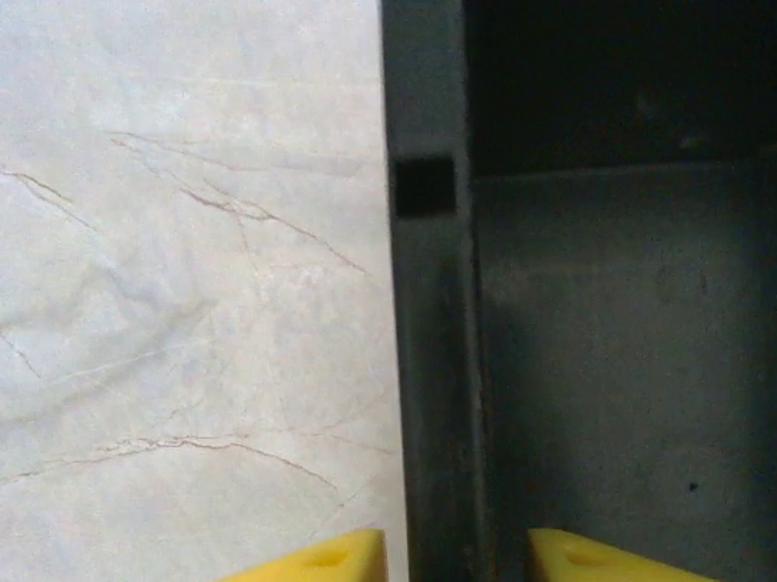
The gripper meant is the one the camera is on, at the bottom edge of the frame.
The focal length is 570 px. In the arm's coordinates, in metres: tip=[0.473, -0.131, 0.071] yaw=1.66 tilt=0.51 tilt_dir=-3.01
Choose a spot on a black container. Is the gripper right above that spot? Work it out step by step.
Black container: at (654, 199)
Spot straight below the gripper: (455, 558)
Gap right in the picture ≈ 0.049 m
Gap up in the picture ≈ 0.073 m
Picture right, in the arm's axes = (cos(yaw), sin(yaw)) = (cos(1.66), sin(1.66)) = (-0.089, 0.996)
Picture up, in the arm's axes = (-sin(yaw), cos(yaw)) = (-0.996, -0.089)
Move = gap right * picture right + gap up * picture up = 0.049 * (-0.089, 0.996) + 0.073 * (-0.996, -0.089) = (-0.077, 0.042) m
New position = tip + move = (0.473, -0.131) + (-0.077, 0.042) = (0.396, -0.089) m
Distance to move = sqrt((-0.077)^2 + 0.042^2) = 0.088 m
Lined up (within 0.02 m)? 0.088 >= 0.02, so no
